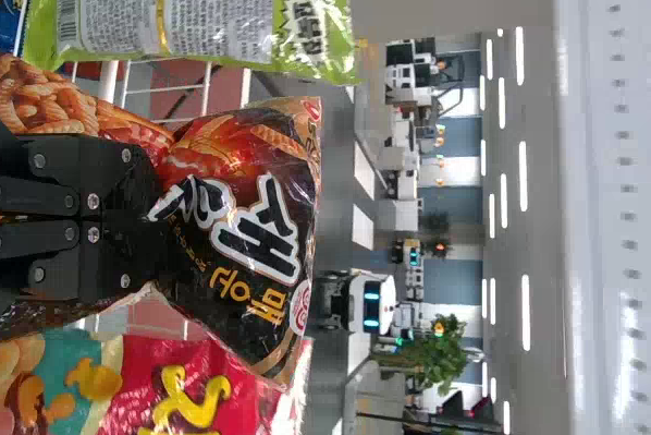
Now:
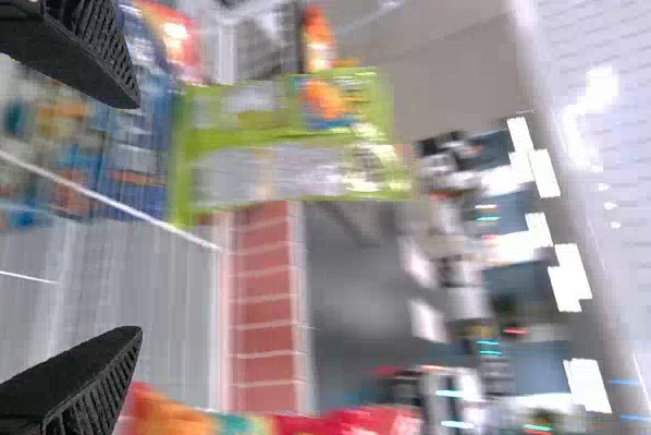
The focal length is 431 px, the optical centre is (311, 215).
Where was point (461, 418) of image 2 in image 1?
[378, 318]
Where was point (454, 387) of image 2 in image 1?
[378, 291]
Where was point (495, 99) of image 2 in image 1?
[477, 9]
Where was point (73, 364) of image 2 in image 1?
on the gripper
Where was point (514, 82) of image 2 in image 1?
out of view
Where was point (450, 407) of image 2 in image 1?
[371, 308]
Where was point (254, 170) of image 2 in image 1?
[146, 6]
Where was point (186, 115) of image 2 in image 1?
out of view
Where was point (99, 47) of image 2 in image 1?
moved
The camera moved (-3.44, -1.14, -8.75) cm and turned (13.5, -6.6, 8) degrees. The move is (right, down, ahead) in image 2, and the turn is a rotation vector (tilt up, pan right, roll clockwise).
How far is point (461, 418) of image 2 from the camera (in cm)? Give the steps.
Same point in image 1: (378, 318)
Lens distortion: small
Corrected for the turn = (378, 318) rotated by (-13.5, 6.6, -8) degrees = (462, 423)
Shift in y = 423 - 418 = 5 px, too small to triangulate
Depth by eye ≈ 376.1 cm
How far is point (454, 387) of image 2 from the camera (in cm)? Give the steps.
Same point in image 1: (378, 291)
Lens distortion: small
Corrected for the turn = (378, 291) rotated by (-13.5, 6.6, -8) degrees = (456, 391)
Shift in y = 391 - 387 = 4 px, too small to triangulate
Depth by eye ≈ 387.0 cm
